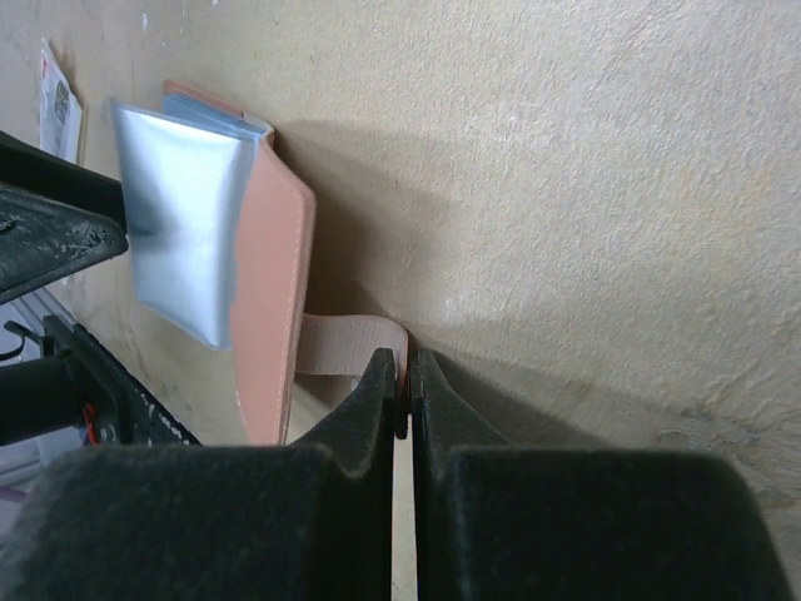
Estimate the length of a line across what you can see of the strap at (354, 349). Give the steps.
True size ≈ 2.1 cm
Edge pixels: (349, 376), (361, 315)
Size in pixels = √((361 - 349)² + (376 - 315)²) = 62 px
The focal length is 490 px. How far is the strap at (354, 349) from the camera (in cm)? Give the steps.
Distance = focal length × true size / size in pixels = 490 × 2.1 / 62 = 16.6 cm
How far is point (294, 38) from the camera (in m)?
0.166
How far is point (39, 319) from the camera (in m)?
0.533
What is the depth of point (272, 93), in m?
0.180
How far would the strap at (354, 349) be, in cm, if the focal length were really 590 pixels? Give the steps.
Distance = focal length × true size / size in pixels = 590 × 2.1 / 62 = 20.0 cm
